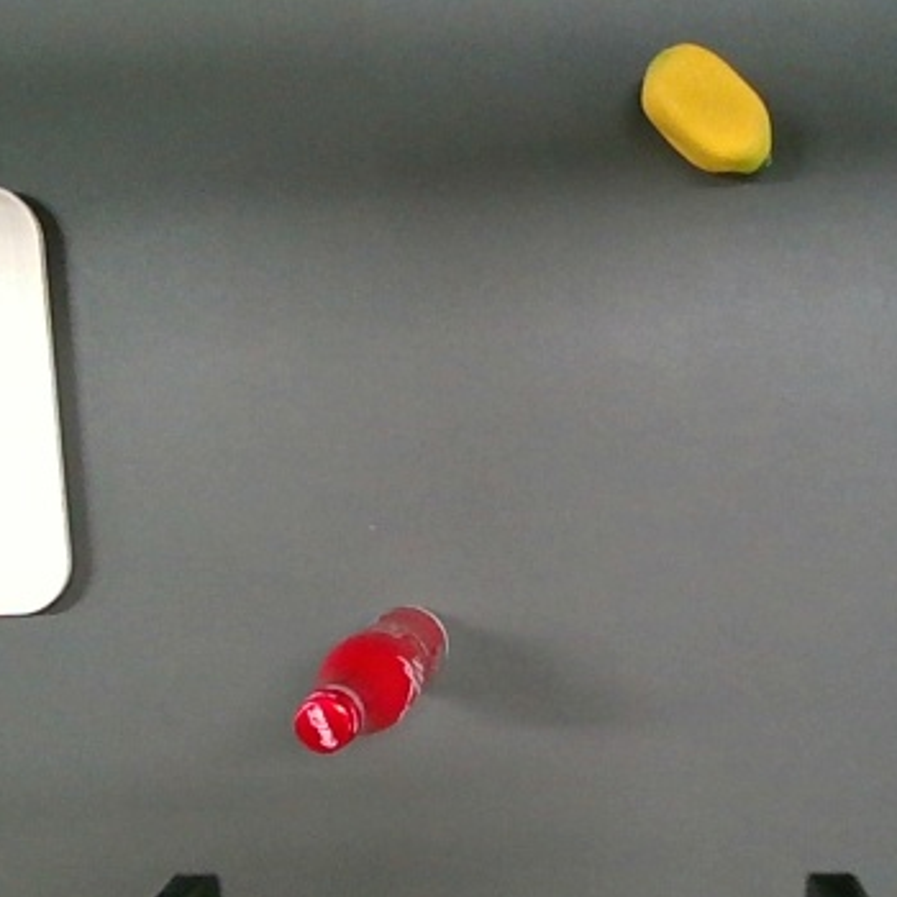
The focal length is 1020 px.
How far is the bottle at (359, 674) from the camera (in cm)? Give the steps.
True span ≈ 5.3 cm
Edge pixels: (328, 653), (411, 709)
Span in the image = sqrt((411 - 328)^2 + (709 - 653)^2) = 100 px
Depth = focal length * true span / span in the image = 1020 * 5.3 / 100 = 54.1 cm
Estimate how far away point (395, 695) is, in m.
0.514
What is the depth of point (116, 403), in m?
0.628
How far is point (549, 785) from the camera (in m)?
0.637
